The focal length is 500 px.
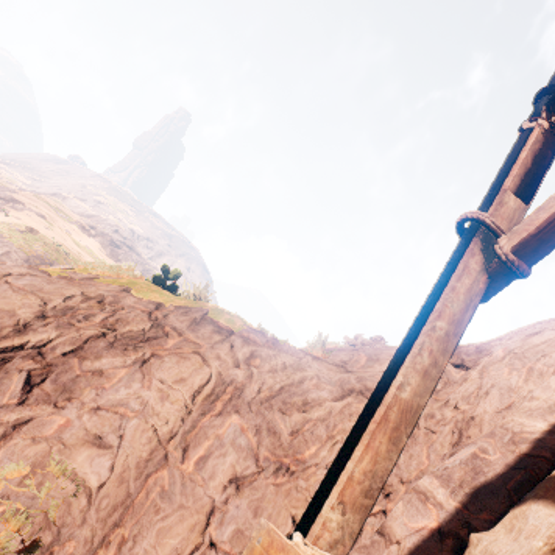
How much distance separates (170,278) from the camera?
705 cm

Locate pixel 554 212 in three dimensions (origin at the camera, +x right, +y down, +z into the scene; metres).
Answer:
(1.61, -0.38, 2.82)

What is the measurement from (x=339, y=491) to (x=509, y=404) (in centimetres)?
362

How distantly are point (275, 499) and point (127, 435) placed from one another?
1351 millimetres

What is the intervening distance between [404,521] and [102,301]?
11.7ft

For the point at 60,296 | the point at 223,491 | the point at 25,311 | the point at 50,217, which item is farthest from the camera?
the point at 50,217

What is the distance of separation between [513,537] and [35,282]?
466cm

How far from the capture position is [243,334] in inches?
229

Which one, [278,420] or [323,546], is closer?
[323,546]

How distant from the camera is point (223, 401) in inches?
191

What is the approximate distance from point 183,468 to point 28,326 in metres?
1.86

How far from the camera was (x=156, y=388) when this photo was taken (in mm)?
4596

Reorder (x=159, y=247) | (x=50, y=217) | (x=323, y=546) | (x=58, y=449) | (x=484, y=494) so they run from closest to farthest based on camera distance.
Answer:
(x=323, y=546), (x=484, y=494), (x=58, y=449), (x=50, y=217), (x=159, y=247)

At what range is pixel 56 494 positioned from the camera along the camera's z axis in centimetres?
348

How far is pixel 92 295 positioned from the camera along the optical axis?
17.8 feet

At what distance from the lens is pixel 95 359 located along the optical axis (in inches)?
179

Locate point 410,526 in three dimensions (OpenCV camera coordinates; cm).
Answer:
(90, 166, 346)

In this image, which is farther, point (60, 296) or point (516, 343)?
point (516, 343)

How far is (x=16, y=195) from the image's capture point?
50.5 metres

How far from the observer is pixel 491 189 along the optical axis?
3.31 metres

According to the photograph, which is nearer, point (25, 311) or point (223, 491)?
point (223, 491)

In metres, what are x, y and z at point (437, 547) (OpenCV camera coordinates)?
(1.00, 1.66, 3.19)

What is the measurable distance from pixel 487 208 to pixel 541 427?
182 cm
